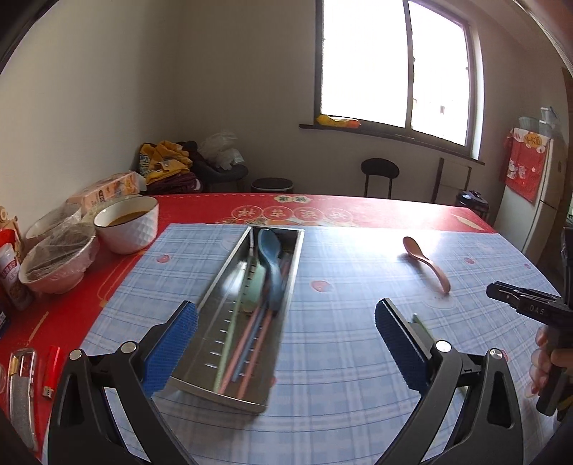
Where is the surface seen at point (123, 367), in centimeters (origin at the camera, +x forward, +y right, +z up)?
(4.9, -5.5, -4.4)

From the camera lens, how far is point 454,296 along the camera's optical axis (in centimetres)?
26.8

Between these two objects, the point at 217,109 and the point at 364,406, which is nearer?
the point at 364,406

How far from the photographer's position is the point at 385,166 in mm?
1184

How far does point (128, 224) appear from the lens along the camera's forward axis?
1.012ft

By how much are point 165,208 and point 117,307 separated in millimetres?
364

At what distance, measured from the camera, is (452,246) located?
0.402 meters

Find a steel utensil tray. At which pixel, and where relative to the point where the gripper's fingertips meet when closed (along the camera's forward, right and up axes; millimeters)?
(229, 389), offset (36, -52, -107)

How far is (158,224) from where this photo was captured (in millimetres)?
457

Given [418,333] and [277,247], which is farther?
[277,247]

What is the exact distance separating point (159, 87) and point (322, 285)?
4.124 ft

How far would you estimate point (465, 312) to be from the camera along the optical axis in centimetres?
23.5

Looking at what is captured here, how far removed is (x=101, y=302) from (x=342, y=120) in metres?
1.340

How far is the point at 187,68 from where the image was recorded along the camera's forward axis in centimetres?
94.6

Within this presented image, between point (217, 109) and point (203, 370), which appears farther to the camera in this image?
point (217, 109)

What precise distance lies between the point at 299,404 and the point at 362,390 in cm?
6.2

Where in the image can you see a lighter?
(51,375)

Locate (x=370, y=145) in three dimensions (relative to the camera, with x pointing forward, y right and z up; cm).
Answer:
(121.2, 53.1, 57.5)

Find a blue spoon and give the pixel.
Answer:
[268, 250]

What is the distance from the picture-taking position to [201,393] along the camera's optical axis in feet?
0.422
